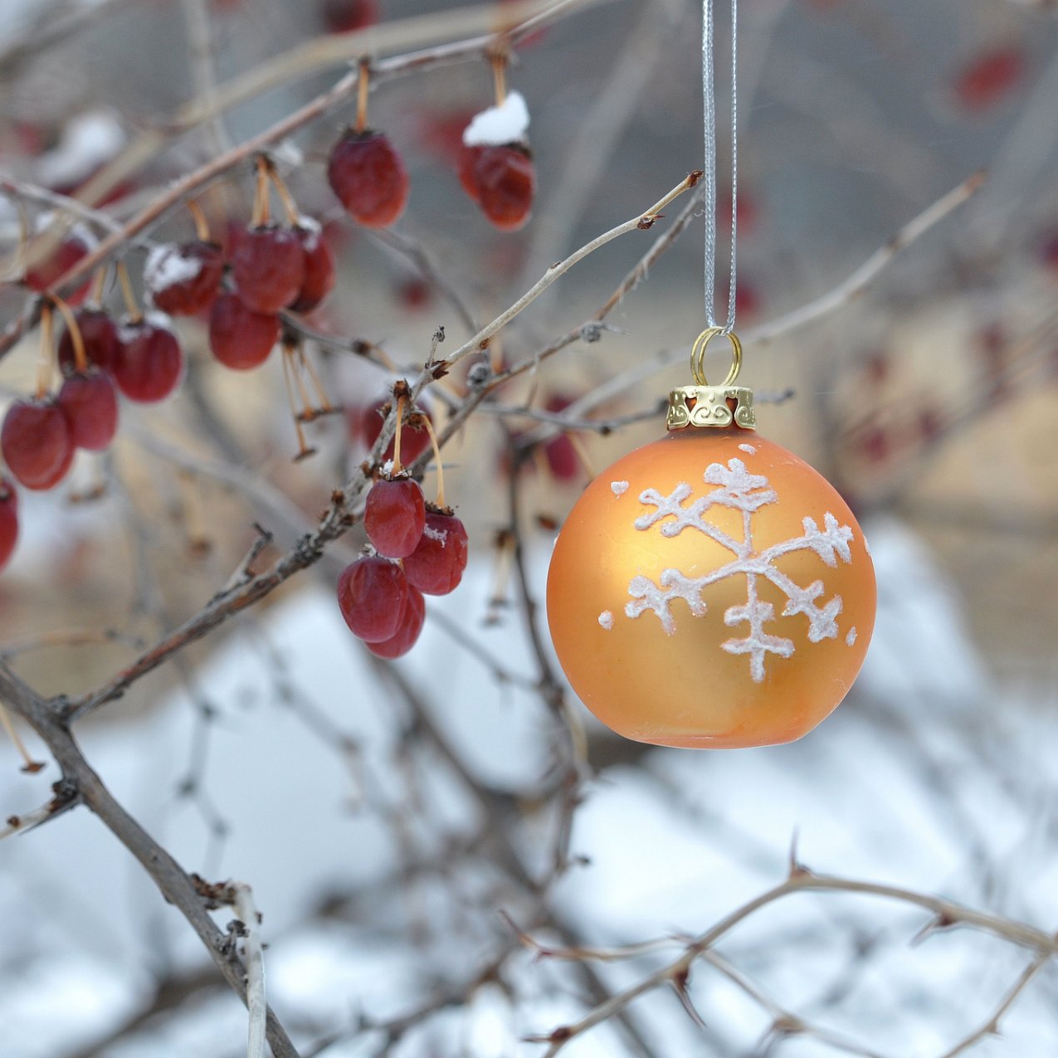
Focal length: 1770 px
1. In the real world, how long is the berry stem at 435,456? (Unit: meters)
0.01 meters
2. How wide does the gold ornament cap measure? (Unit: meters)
0.01 meters
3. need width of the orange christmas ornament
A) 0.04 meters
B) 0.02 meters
A)
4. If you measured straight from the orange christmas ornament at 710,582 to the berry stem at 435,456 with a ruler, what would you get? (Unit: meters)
0.03 meters
